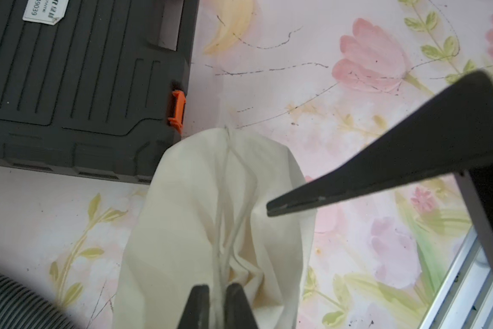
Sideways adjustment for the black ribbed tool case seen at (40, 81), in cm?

17.3 left

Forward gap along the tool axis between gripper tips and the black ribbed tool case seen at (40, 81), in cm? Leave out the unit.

21.5

